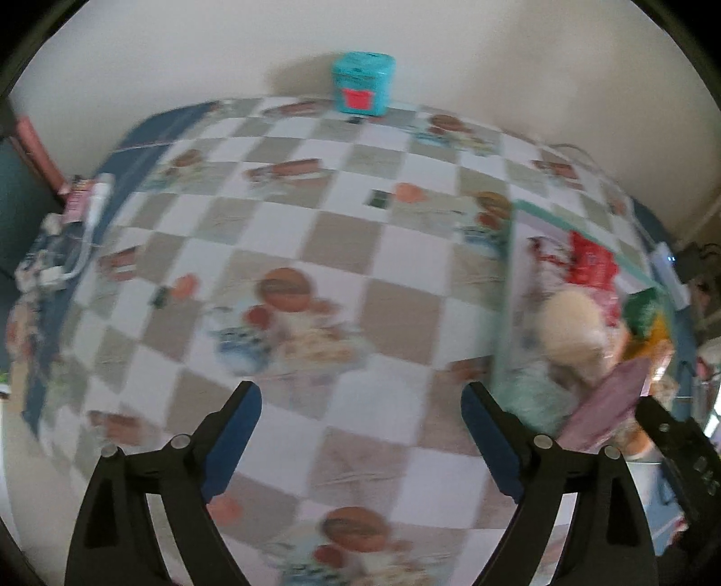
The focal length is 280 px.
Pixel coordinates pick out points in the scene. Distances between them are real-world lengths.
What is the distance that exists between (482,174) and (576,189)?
0.17 meters

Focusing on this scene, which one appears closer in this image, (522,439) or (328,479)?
(522,439)

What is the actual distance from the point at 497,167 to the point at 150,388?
44.8cm

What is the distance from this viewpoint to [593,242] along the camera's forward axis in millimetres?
177

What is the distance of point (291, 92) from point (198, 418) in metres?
0.50

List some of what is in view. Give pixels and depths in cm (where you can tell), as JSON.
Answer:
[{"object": "box", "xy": [504, 288]}, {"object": "teal tin", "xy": [362, 83], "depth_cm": 26.9}, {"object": "pink packet", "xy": [604, 410]}]

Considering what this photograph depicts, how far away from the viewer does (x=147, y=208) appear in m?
0.27

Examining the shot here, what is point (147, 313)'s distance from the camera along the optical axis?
0.693 ft

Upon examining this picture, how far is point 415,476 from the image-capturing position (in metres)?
0.17

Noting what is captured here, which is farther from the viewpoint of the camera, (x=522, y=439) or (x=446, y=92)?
(x=446, y=92)

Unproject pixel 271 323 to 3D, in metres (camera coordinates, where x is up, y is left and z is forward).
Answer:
(-0.011, 0.069, 0.210)

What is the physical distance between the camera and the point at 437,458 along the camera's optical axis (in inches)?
6.77

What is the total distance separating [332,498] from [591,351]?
0.21 meters

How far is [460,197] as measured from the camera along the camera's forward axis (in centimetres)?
26.2

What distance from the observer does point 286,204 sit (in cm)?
25.6

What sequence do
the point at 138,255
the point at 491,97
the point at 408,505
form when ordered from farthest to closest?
the point at 491,97
the point at 138,255
the point at 408,505

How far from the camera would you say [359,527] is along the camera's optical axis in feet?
0.50

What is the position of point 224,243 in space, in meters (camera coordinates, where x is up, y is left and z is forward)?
(0.064, 0.130, 0.240)
